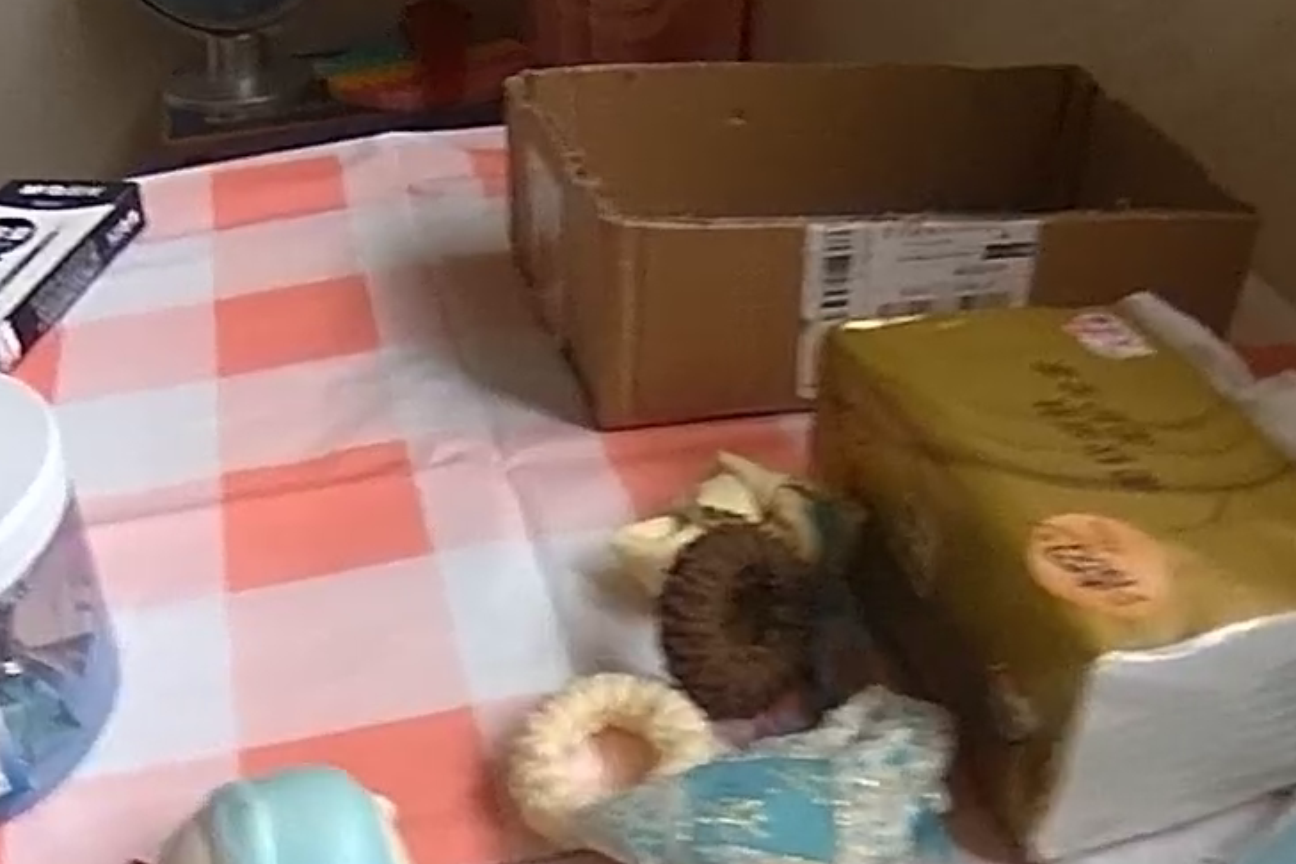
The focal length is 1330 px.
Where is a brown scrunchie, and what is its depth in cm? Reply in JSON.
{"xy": [738, 592], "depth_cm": 30.2}
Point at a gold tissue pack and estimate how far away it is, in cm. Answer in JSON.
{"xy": [1152, 624], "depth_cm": 23.4}
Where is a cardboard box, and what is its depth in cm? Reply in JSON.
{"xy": [688, 248], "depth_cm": 34.7}
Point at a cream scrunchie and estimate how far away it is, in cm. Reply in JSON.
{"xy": [560, 777], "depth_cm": 27.3}
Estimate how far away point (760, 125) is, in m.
0.461
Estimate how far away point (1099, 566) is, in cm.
24.6
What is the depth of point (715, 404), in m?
0.386
